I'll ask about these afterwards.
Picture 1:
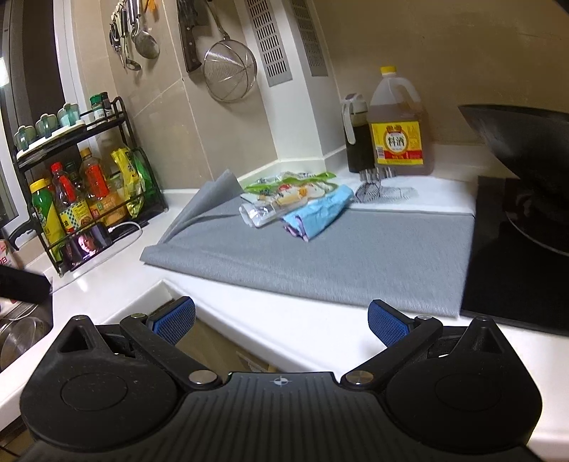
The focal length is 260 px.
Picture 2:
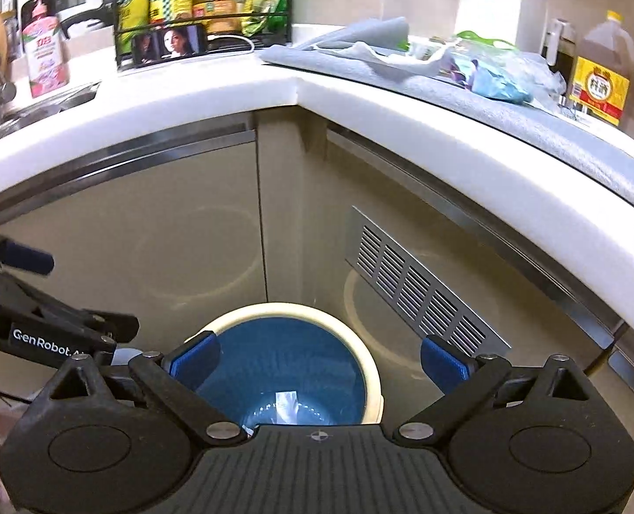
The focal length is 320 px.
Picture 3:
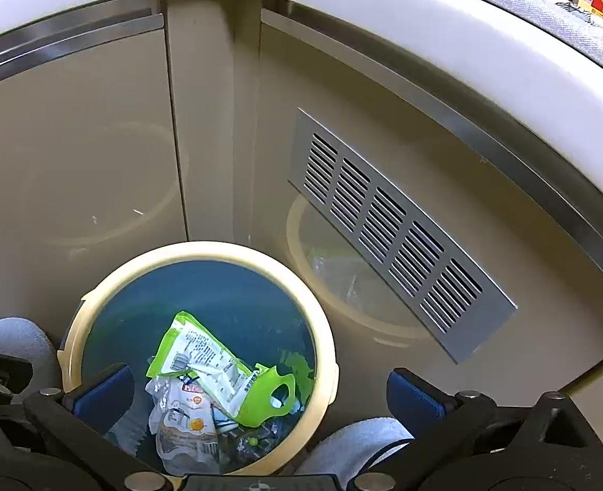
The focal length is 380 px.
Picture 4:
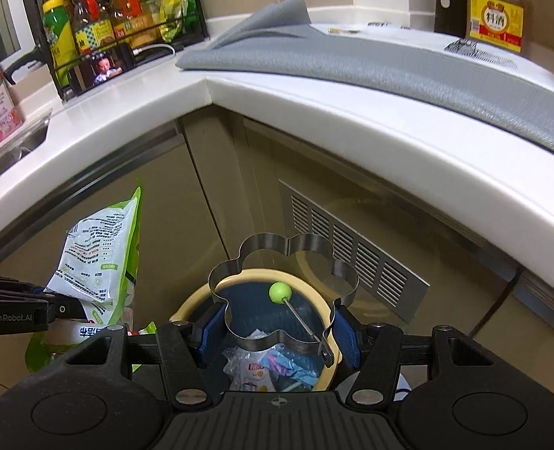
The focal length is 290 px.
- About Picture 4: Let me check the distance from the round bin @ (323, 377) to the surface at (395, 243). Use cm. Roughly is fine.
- roughly 24 centimetres
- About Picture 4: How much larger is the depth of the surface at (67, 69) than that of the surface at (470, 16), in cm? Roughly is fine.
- Roughly 11 centimetres farther from the camera.
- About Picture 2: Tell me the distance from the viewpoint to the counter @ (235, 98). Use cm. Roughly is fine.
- It's roughly 32 centimetres from the lens.
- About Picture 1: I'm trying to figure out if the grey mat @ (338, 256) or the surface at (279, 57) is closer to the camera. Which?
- That would be the grey mat @ (338, 256).
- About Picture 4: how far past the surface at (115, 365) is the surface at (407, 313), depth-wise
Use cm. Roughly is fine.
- I'd say 24 centimetres.
